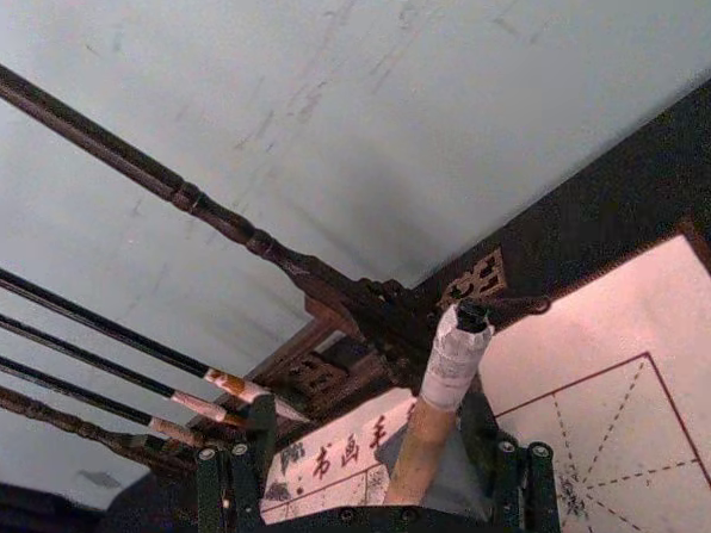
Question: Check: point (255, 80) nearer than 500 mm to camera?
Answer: yep

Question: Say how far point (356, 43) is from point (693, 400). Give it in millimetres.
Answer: 246 mm

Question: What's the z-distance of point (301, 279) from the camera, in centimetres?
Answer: 24.2 cm

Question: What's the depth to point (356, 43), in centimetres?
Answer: 27.3 cm

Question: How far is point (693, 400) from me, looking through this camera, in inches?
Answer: 7.8 in

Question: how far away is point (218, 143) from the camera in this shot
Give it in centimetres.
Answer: 32.4 cm

